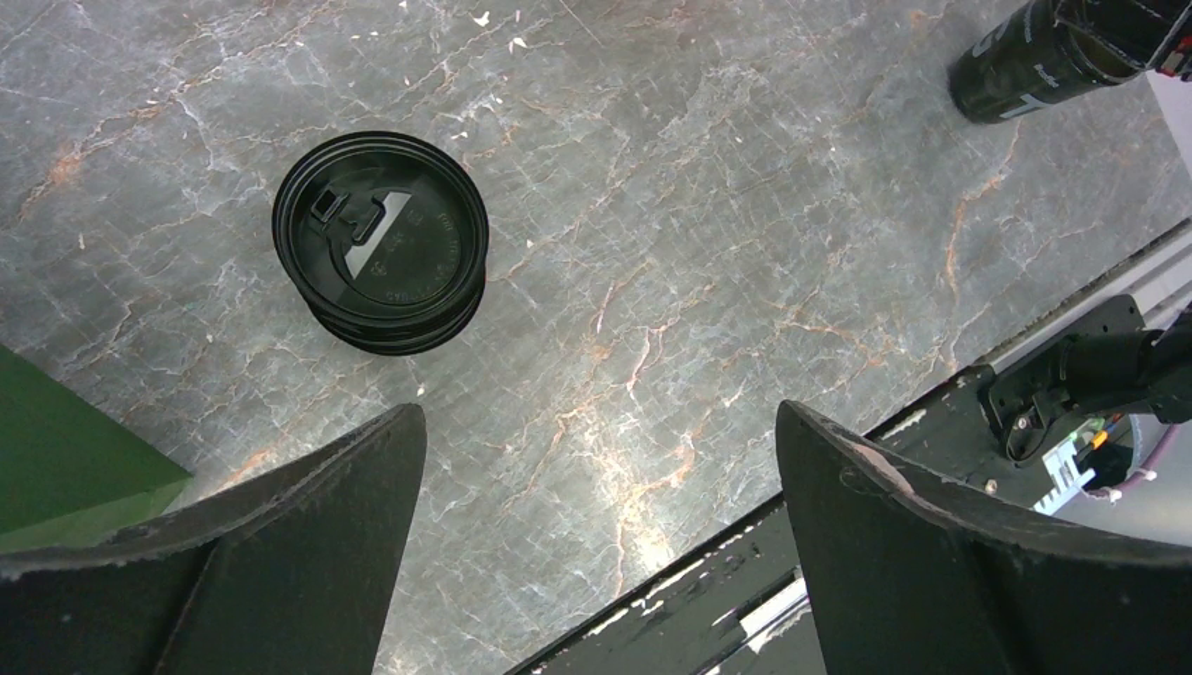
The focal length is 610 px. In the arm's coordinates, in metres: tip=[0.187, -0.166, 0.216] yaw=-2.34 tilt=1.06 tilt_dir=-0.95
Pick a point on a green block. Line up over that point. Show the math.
Green block: pixel (89, 481)
Spot straight below the gripper: (486, 424)
Offset right in the picture ≈ -0.152 m
Offset up in the picture ≈ -0.021 m
Picture right, in the arm's axes = (cos(yaw), sin(yaw)) = (cos(-2.34), sin(-2.34)) = (-0.696, -0.718)
Picture up, in the arm's axes = (-sin(yaw), cos(yaw)) = (0.718, -0.696)
Move = offset right × picture right + offset up × picture up = -0.152 × (-0.696, -0.718) + (-0.021) × (0.718, -0.696) = (0.091, 0.124) m
New position = tip + move = (0.187, -0.166) + (0.091, 0.124) = (0.278, -0.042) m
Distance to move = √(0.091² + 0.124²) = 0.154 m
Lined up already (within 0.02 m)? 0.154 ≥ 0.02, so no
